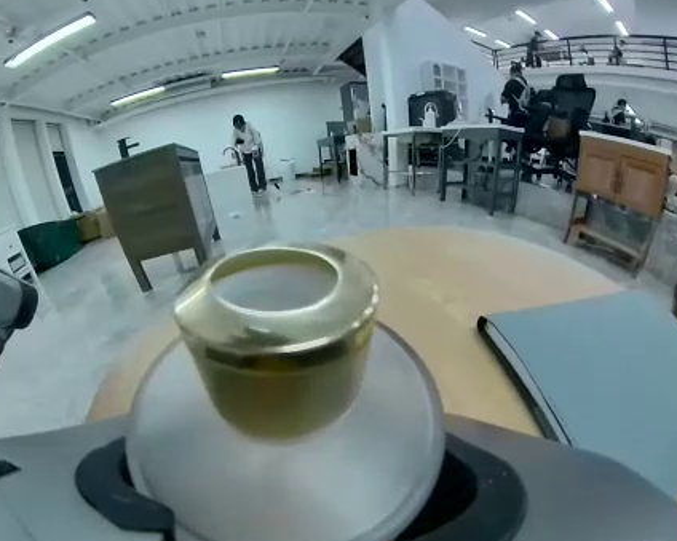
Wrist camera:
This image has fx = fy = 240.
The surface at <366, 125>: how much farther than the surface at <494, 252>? 3.87 metres.
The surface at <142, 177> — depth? 0.93 metres.
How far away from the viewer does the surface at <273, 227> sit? 2.05 metres.
